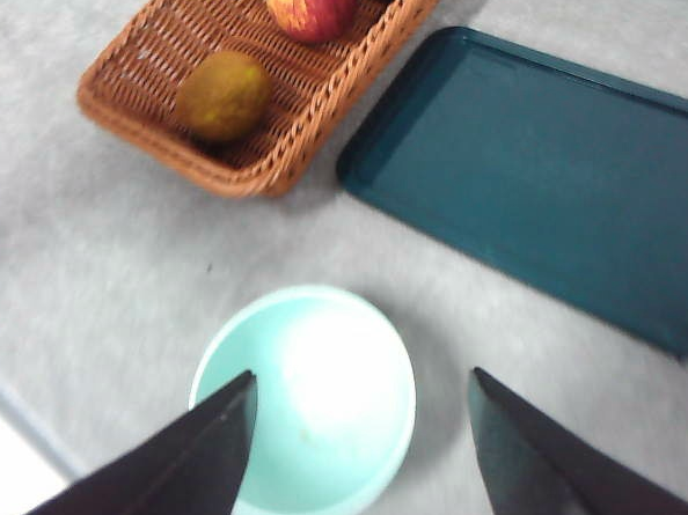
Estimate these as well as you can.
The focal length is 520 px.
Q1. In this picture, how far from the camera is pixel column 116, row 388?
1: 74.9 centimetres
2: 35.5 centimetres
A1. 2

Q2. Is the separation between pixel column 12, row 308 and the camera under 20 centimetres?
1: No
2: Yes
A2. 1

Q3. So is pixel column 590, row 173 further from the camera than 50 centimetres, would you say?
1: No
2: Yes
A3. 1

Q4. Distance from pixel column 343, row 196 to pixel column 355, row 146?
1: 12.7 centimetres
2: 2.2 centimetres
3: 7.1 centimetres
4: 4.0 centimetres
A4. 4

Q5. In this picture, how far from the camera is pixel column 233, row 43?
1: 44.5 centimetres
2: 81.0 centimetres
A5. 1

